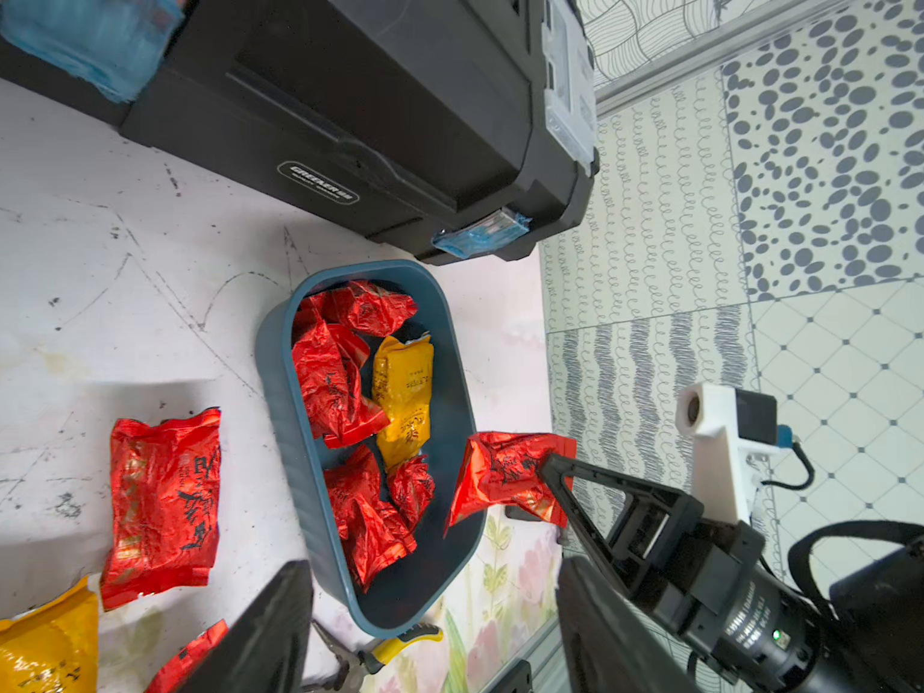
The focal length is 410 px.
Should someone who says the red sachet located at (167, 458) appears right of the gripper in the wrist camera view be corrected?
Yes.
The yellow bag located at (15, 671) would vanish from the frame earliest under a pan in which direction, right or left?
Right.
